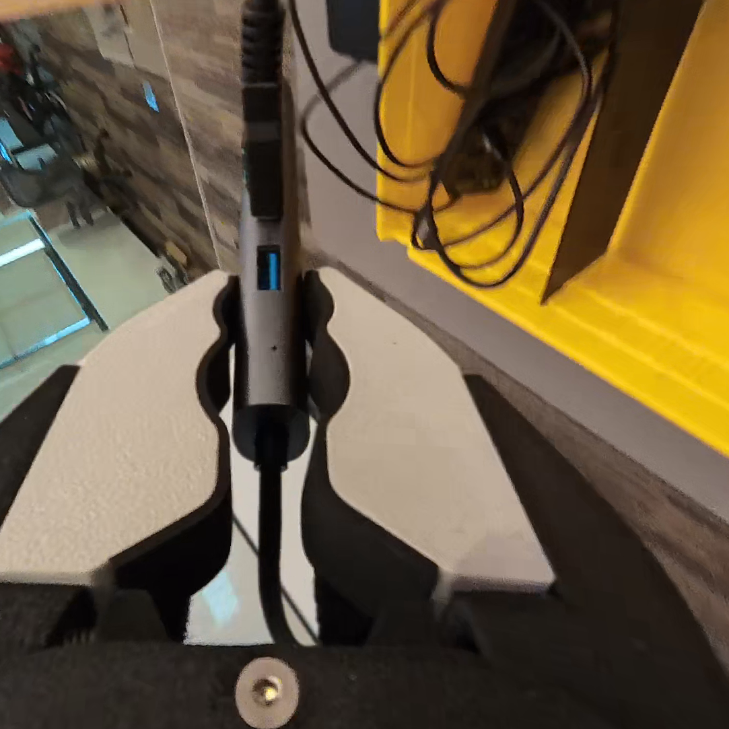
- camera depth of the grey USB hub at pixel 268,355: 107 millimeters
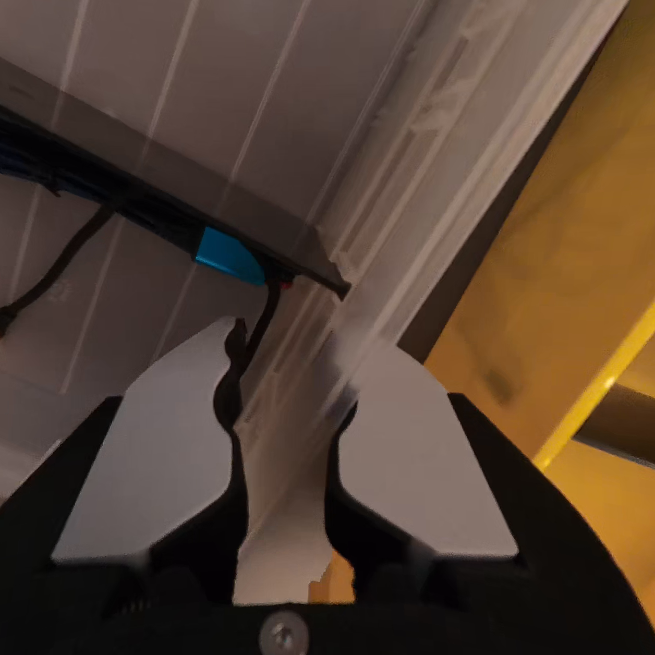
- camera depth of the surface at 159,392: 92 millimeters
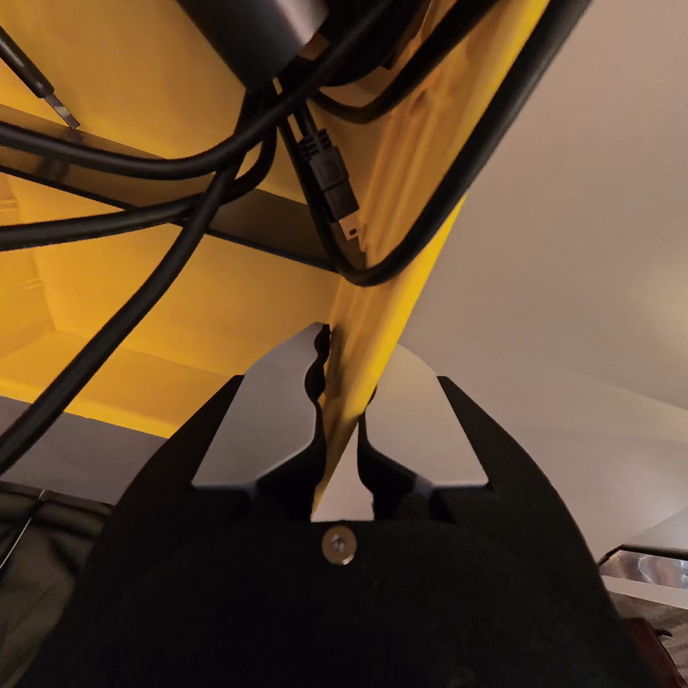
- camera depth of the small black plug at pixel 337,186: 96 millimeters
